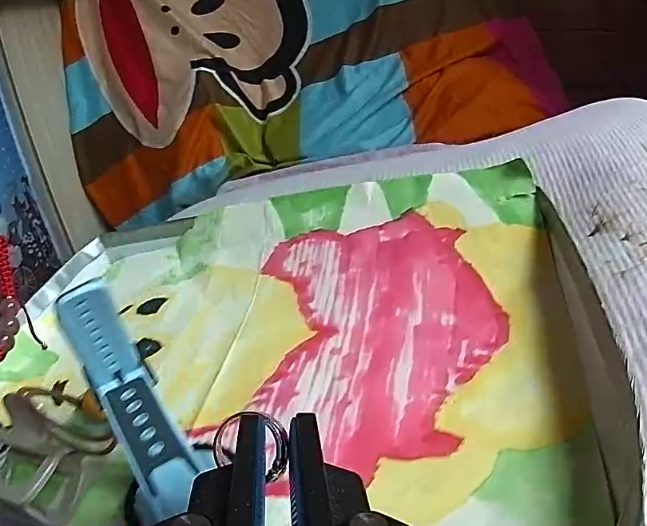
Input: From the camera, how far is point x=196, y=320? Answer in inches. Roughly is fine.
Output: around 12 in
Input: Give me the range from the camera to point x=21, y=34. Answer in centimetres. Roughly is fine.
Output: around 108 cm
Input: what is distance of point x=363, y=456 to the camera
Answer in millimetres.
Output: around 190 mm
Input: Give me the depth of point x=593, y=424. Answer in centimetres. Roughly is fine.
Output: around 17 cm
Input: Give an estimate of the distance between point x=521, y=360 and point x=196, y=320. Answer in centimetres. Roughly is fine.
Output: around 20 cm
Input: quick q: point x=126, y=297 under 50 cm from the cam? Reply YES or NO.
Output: YES
